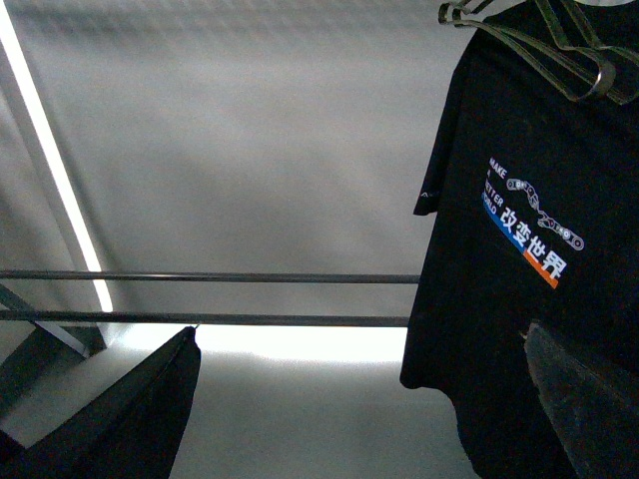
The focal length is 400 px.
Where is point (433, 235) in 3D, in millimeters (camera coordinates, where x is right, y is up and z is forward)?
(204, 17, 713)

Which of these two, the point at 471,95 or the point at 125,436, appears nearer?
the point at 125,436

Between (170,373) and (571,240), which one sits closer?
(170,373)

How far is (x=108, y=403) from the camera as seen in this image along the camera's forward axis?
7.2 cm

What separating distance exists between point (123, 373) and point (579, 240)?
504 mm

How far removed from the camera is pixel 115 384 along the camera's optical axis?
0.072 m

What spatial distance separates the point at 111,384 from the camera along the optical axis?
0.237 feet

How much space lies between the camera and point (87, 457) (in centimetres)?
6.5

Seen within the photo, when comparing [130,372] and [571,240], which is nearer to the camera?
[130,372]

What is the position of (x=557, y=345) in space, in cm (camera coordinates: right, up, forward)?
(5.3, -2.3, 8.8)

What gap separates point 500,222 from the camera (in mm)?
585

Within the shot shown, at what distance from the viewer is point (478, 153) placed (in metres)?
0.604

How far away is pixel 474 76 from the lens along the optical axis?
1.907ft

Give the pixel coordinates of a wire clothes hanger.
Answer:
(601,82)

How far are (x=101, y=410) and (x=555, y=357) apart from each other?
93 mm

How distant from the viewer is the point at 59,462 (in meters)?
0.059
